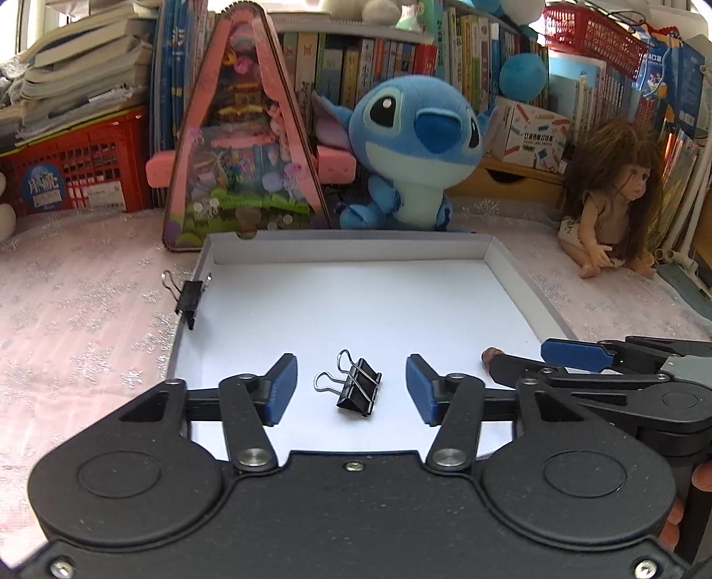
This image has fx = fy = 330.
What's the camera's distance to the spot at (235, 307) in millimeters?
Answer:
259
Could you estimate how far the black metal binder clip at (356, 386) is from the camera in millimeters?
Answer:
200
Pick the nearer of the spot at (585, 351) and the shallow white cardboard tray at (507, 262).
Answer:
spot at (585, 351)
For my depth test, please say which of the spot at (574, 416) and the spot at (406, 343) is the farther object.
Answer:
spot at (406, 343)
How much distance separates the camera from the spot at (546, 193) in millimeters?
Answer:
456
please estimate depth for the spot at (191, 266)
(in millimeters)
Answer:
299
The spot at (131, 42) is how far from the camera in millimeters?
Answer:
234
